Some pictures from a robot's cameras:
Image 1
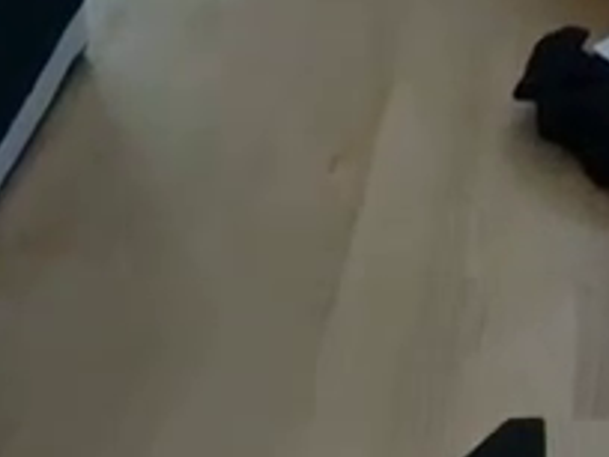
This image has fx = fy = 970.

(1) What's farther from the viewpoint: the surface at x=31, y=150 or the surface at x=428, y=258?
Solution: Probably the surface at x=31, y=150.
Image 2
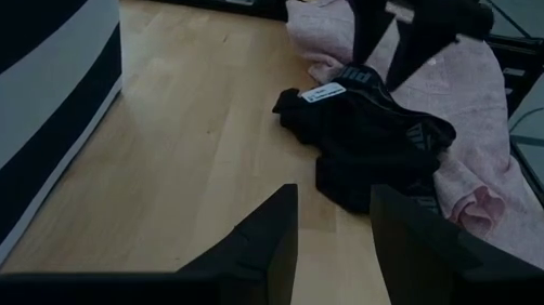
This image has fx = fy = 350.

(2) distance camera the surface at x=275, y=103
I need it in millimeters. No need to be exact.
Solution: Roughly 461 mm.
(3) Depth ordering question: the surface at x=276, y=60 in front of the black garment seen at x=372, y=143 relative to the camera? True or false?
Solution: False
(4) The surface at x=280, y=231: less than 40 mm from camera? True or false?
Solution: False
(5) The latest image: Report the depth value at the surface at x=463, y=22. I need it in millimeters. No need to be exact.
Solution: 256 mm, roughly.
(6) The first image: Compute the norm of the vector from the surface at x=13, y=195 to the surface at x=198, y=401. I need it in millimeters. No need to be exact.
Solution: Estimated: 126 mm.
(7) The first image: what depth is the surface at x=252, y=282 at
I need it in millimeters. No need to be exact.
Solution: I'd estimate 354 mm.
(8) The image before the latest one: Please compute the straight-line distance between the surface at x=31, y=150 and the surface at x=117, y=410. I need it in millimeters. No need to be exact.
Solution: Around 140 mm, point to point.
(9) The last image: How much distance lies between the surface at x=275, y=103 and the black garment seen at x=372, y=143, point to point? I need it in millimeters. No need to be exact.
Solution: roughly 150 mm
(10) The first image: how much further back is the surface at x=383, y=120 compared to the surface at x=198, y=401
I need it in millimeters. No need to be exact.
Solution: Just about 104 mm.
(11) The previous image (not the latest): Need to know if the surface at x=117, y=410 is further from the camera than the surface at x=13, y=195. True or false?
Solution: False
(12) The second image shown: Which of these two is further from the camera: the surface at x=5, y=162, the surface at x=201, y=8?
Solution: I think the surface at x=201, y=8.
